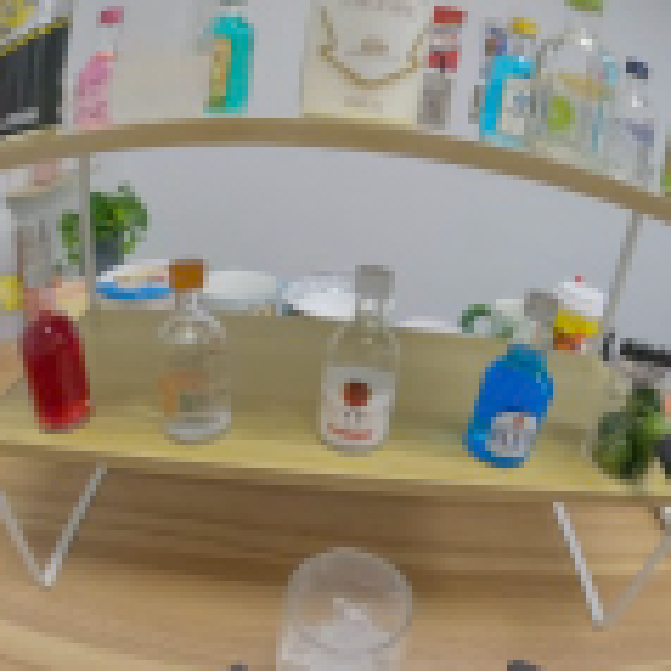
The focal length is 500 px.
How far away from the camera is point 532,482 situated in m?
0.25

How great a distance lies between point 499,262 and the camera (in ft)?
6.78

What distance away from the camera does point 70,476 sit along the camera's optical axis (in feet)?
1.43

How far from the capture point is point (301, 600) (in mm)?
228

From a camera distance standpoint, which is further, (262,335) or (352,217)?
(352,217)

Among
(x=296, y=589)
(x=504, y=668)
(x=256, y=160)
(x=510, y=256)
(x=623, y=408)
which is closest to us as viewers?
(x=296, y=589)

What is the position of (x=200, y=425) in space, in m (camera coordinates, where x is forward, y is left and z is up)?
(0.253, 0.073, -0.046)

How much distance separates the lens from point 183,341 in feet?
0.77

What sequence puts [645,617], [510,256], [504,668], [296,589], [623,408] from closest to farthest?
[296,589] < [623,408] < [504,668] < [645,617] < [510,256]

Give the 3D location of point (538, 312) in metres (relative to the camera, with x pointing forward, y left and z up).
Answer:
(0.235, -0.101, 0.015)

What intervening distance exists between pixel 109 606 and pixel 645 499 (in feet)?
1.29

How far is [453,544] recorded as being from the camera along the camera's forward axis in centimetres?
40.1

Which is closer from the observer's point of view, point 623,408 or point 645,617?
point 623,408

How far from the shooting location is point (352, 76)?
0.586 ft

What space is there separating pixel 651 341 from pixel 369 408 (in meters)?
2.52

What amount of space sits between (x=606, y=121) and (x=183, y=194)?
2016 mm

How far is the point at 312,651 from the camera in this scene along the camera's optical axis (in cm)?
18.4

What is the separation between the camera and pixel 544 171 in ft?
0.58

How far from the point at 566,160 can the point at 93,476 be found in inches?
18.53

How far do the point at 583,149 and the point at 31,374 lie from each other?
0.29m

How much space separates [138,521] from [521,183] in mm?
1966

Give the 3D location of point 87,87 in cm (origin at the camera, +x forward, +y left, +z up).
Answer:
(27.7, 17.2, 18.4)

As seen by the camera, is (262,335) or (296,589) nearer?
(296,589)
